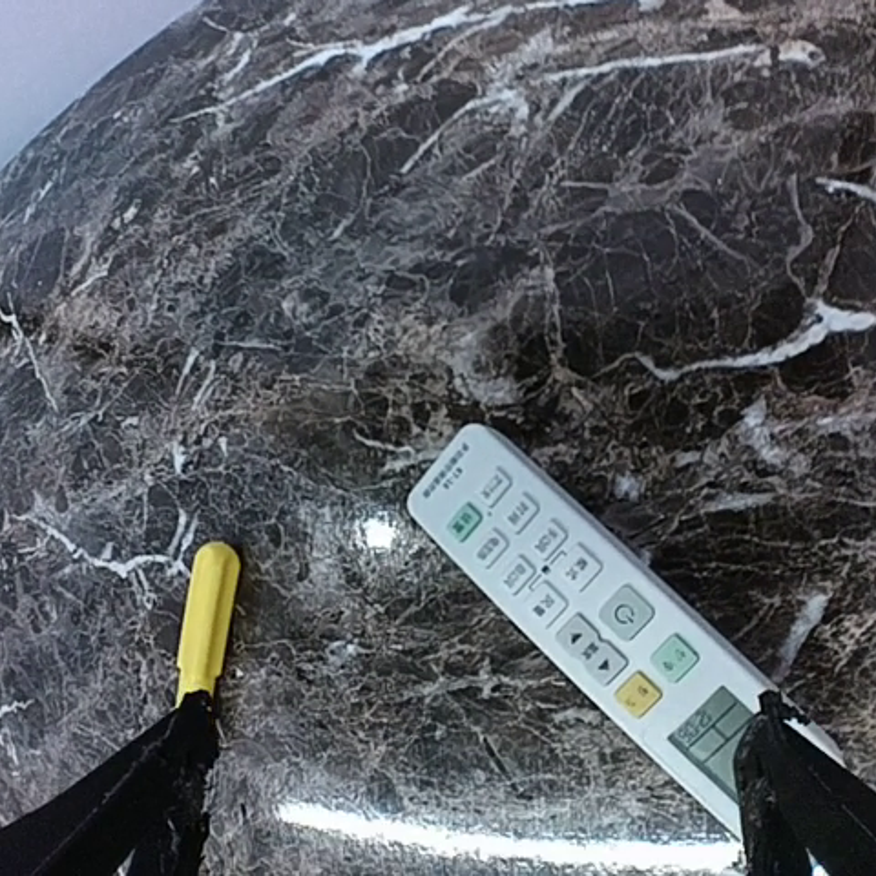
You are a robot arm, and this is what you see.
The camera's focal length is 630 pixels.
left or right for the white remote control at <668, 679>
right
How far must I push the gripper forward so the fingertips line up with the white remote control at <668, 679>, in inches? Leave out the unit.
1.8
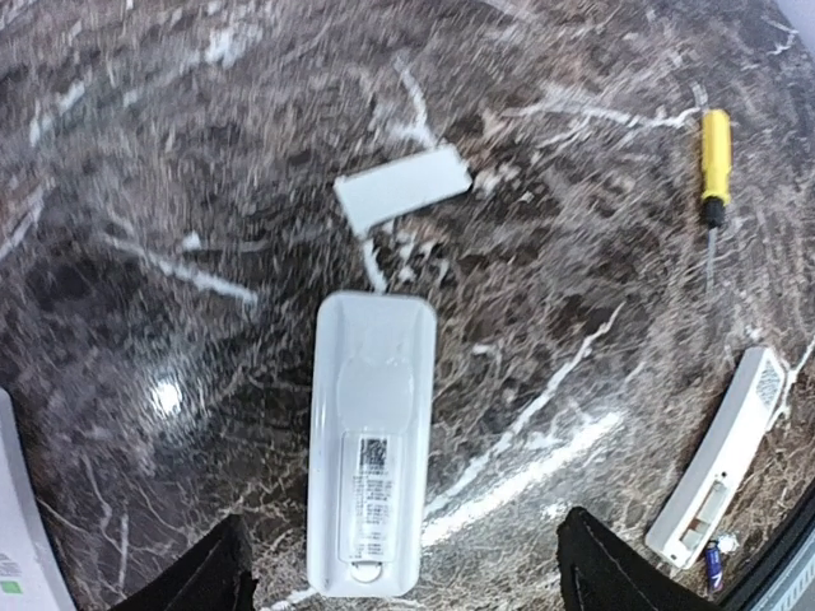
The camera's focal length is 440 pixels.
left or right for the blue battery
right
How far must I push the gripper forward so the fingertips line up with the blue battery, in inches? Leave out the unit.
2.3
